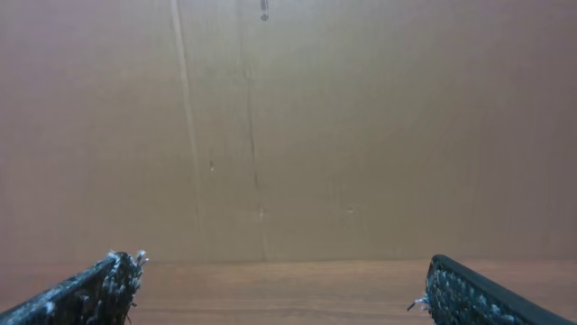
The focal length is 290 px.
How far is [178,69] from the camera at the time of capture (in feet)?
2.053

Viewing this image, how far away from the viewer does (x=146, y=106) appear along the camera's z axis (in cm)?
65.2

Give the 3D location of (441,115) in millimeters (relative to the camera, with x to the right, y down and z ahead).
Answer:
(297, -87, 555)

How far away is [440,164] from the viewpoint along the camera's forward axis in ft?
1.868

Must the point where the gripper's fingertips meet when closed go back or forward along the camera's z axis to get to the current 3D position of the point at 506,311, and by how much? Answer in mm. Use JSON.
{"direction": "back", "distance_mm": 32}

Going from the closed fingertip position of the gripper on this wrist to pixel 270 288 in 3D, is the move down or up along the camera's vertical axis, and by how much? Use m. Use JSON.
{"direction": "down", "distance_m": 0.211}

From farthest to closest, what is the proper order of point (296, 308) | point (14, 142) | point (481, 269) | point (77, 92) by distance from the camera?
point (14, 142)
point (77, 92)
point (481, 269)
point (296, 308)

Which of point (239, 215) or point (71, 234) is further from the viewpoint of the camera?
point (71, 234)

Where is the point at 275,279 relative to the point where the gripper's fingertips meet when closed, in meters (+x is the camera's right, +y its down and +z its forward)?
(-0.021, 0.205, 0.496)

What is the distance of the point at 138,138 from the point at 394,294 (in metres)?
0.619

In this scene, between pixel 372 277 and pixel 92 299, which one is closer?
pixel 92 299

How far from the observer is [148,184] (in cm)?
68.2

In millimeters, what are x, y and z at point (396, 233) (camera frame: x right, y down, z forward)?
(230, 151, 606)

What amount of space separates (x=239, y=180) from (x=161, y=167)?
0.186 metres

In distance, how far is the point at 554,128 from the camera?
1.730 ft

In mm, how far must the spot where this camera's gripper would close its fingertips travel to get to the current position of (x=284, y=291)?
502

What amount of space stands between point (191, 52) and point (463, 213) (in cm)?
64.6

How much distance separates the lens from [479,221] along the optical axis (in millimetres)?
575

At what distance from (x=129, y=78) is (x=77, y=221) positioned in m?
0.390

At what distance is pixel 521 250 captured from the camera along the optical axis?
1.872ft

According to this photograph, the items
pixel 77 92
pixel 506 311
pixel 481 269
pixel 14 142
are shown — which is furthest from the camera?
pixel 14 142

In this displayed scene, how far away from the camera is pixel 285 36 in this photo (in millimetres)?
578

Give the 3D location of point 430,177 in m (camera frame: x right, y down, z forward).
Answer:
(0.287, 0.033, 0.577)

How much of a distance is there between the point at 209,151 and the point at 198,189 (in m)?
0.092

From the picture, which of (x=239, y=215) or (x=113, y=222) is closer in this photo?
(x=239, y=215)

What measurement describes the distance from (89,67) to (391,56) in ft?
2.152

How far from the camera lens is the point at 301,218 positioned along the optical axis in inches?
24.96
